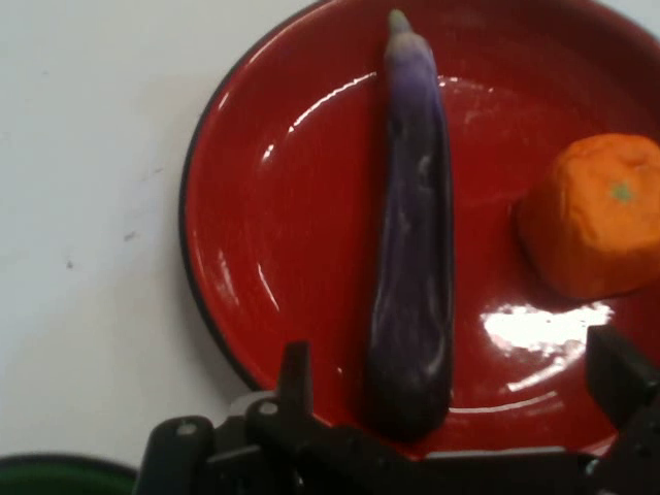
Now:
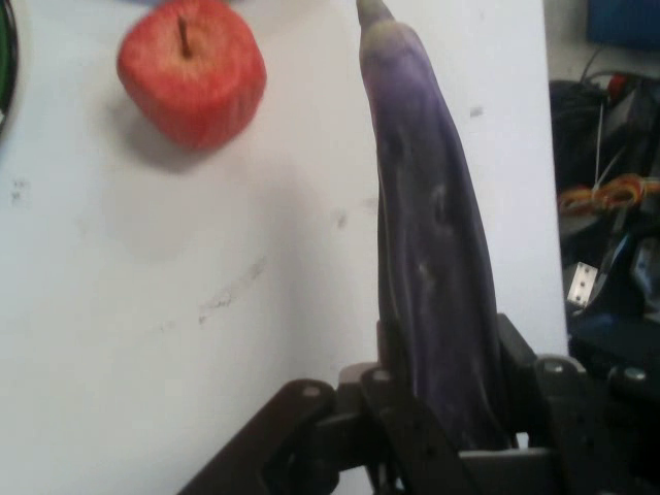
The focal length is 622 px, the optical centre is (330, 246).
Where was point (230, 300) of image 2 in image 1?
out of view
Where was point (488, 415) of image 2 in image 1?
moved
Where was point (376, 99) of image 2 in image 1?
moved
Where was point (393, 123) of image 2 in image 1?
moved
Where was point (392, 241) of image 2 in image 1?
moved
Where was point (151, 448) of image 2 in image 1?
out of view
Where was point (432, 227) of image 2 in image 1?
moved
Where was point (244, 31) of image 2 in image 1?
out of view
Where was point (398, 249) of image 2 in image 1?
moved
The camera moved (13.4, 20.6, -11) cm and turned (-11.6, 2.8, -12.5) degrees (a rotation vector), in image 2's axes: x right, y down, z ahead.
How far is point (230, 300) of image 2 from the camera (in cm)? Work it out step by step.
Same point in image 1: out of view, so can't triangulate
Estimated depth ≈ 34.1 cm
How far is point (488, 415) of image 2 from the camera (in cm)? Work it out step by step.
Same point in image 1: it moved, so can't triangulate
Estimated depth ≈ 15.2 cm
